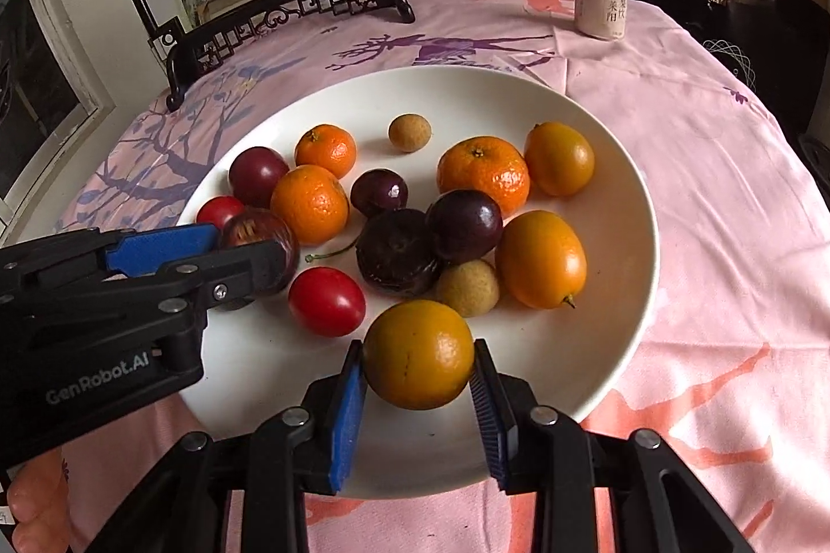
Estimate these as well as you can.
(1) Before I do anything, I need to know how wide the red tomato near column 325, row 299 is. Give it in centimeters.
Solution: 3.2 centimetres
(2) what is distance of the white plate near column 261, row 361 to the camera
Give it in centimeters.
Solution: 15.0 centimetres
